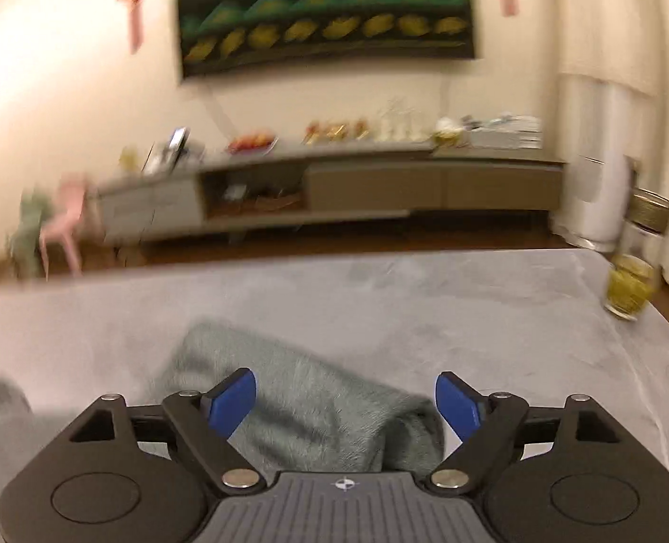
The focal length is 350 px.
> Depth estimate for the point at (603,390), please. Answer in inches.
Around 10.4 in.
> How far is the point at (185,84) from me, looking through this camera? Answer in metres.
Roughly 1.516 m.
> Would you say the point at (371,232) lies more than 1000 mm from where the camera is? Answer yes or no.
Yes.
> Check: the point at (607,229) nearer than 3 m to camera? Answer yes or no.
Yes.
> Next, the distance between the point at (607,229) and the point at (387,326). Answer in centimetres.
My estimate is 158.5 cm.
